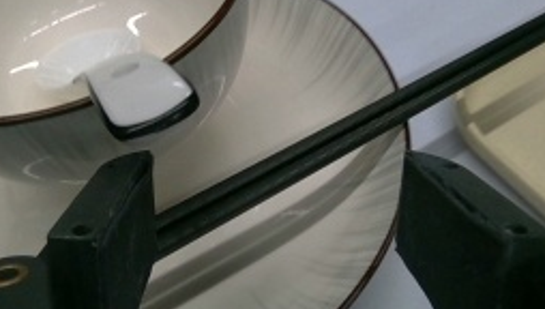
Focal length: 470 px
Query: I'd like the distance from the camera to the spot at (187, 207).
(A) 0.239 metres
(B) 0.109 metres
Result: (B)
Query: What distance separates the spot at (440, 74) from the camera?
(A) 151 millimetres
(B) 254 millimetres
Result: (A)
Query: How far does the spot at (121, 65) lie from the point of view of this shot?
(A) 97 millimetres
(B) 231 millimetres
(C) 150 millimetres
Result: (A)
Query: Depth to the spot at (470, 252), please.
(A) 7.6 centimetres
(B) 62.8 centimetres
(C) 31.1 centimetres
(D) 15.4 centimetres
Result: (A)
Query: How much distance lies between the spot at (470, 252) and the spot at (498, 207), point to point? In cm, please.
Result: 0.8 centimetres
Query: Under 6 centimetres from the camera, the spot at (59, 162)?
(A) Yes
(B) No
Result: (B)
